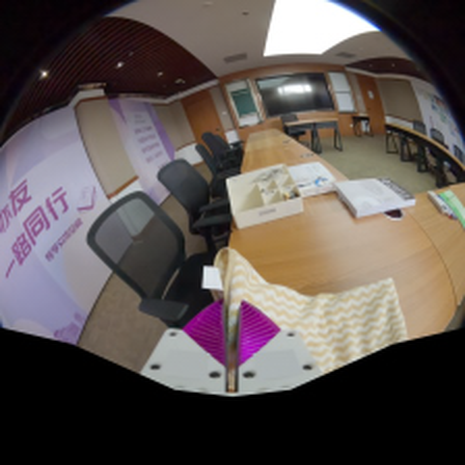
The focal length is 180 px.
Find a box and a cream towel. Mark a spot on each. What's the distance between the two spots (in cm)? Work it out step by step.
Box: at (266, 194), depth: about 55.6 cm
Cream towel: at (341, 314), depth: about 23.7 cm
Gap across the image: about 26.5 cm
Depth gap = 55.6 - 23.7 = 31.9 cm
Total distance = sqrt(gap across the image^2 + depth gap^2) = sqrt(26.5^2 + 31.9^2) = 41.5 cm
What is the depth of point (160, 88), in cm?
311.1
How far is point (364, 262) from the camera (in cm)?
31.4
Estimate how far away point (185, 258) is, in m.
1.095
